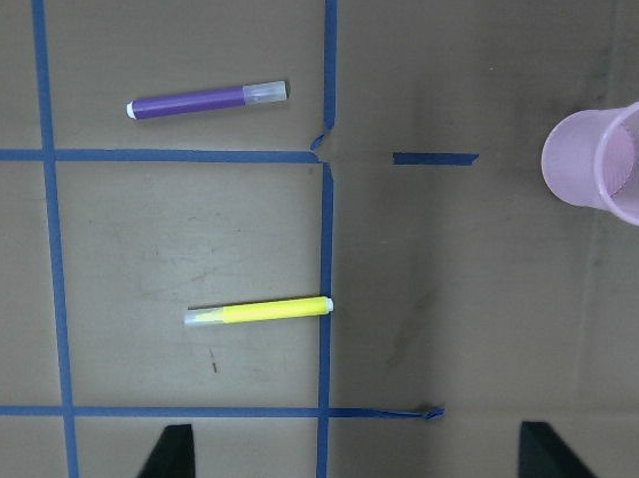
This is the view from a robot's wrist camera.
From the tips of the fingers, how far is it to the purple pen? No need to be exact. -> ~34 cm
